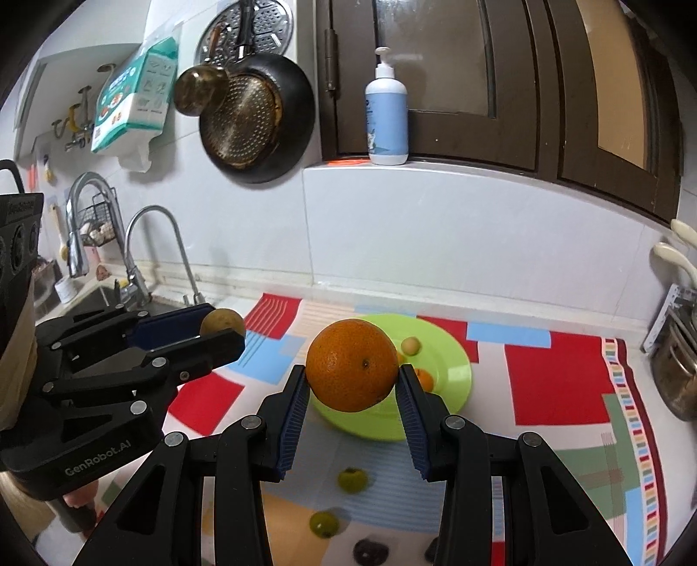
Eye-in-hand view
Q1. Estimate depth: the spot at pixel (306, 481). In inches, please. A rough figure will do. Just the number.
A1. 9

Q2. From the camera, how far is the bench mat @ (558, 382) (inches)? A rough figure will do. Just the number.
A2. 12

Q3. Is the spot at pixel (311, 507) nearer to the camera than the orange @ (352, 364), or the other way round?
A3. orange @ (352, 364)

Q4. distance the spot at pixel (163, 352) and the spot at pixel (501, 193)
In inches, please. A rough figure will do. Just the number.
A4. 16

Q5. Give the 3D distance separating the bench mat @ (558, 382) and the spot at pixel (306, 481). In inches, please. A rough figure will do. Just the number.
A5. 14

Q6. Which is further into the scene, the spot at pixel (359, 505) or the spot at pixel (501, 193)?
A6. spot at pixel (501, 193)

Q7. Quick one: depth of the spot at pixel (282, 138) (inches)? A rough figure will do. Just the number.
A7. 12

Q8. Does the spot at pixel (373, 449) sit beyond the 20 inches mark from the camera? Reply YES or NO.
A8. NO

